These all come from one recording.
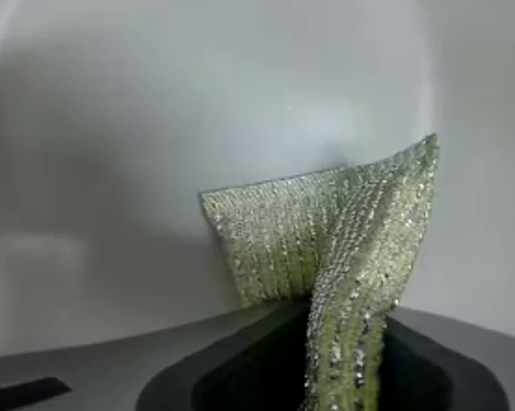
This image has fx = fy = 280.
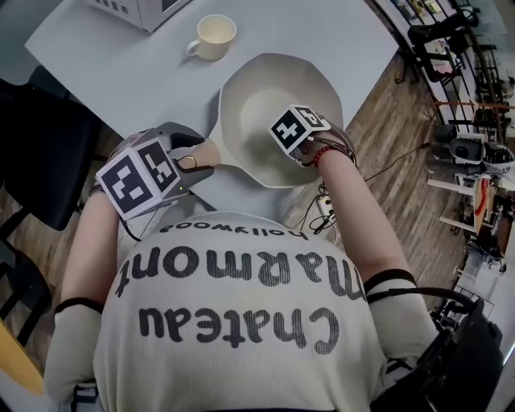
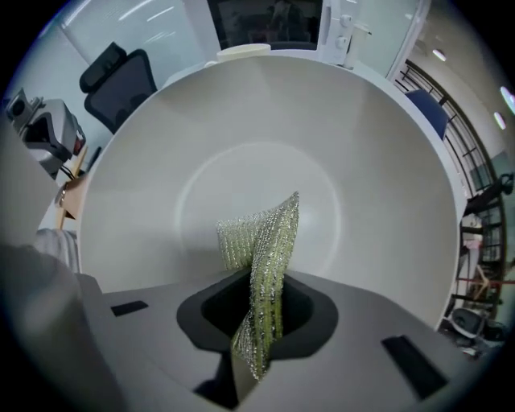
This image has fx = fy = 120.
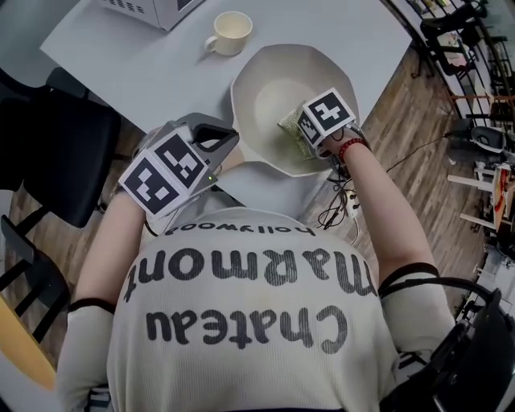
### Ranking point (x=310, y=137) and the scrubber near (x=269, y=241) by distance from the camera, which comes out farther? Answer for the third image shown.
point (x=310, y=137)

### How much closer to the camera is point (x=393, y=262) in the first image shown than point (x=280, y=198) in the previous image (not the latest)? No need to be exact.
4 centimeters

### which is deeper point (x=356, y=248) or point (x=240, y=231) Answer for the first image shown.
point (x=240, y=231)

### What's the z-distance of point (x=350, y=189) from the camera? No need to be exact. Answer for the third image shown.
12 centimeters

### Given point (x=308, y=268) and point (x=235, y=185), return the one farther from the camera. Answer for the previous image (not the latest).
point (x=235, y=185)

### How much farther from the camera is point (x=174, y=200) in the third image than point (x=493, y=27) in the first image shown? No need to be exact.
6 centimeters

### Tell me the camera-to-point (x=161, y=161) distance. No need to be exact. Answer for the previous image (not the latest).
12 centimeters

